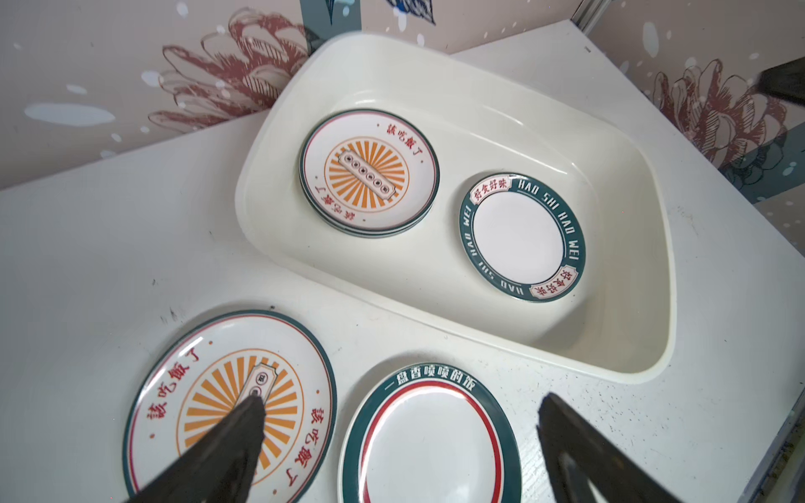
Nudging the lettered plate at (250,353) so it sits nearer the image's vertical centre line means moving it which way, right or left?
[A] left [B] right
[B] right

Which way does the lettered plate at (250,353) travel if it's shoved outward, away from the photo's middle, left or right?
[A] right [B] left
[B] left

